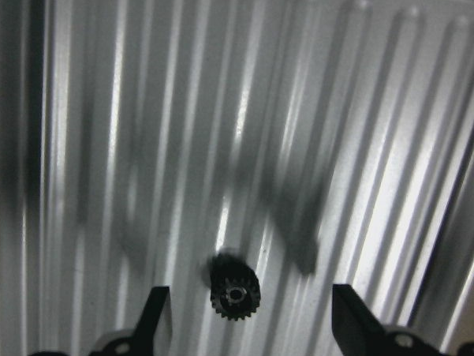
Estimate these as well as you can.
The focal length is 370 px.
**Question:** where's the toothed gear from the tool tip, lateral vertical and depth
**Answer:** Left 1cm; up 1cm; back 0cm.

